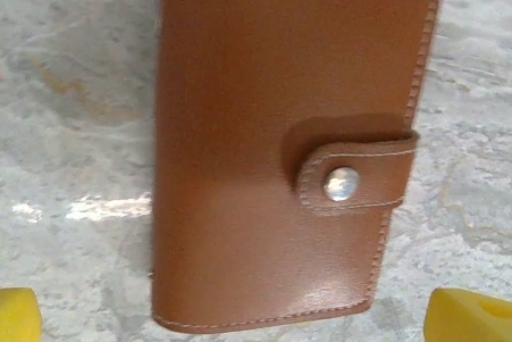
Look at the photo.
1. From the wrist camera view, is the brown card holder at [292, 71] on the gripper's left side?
No
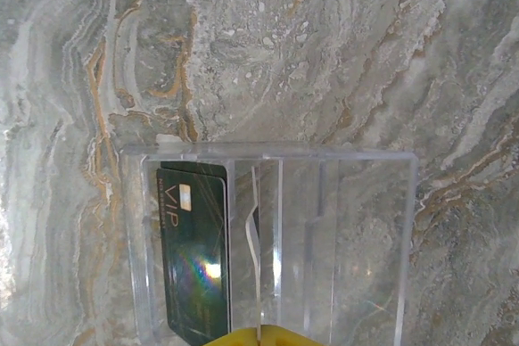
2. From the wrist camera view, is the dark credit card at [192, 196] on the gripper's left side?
Yes
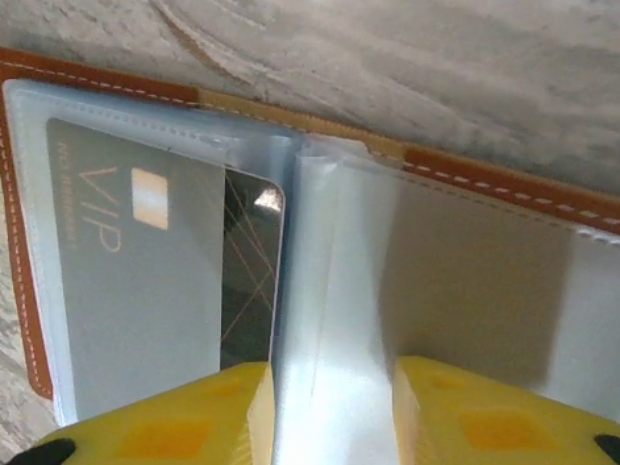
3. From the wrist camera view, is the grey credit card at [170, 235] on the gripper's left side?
Yes
